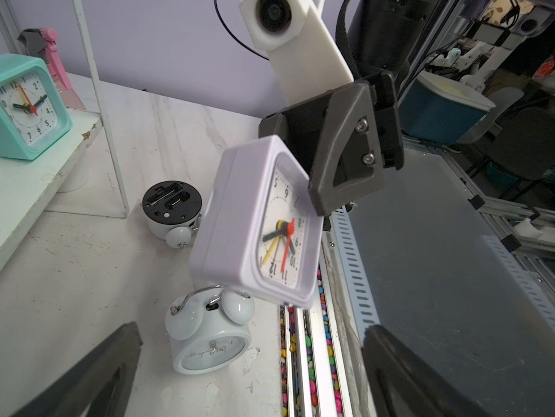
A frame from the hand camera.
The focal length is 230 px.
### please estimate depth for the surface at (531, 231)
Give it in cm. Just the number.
63

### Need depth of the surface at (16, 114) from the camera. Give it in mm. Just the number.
163

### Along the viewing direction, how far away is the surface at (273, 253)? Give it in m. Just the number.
0.10

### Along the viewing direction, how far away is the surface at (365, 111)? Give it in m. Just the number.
0.15

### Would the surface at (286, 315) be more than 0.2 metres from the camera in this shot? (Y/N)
Y

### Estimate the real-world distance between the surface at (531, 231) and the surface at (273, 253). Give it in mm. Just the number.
813

